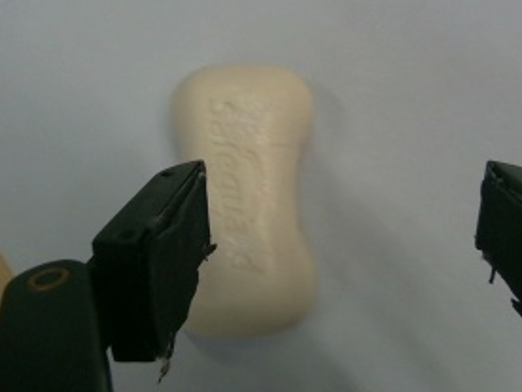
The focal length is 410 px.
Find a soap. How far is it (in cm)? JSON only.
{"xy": [241, 105], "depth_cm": 13.9}
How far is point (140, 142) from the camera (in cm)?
16.8
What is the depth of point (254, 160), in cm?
13.5
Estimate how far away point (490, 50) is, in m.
0.180
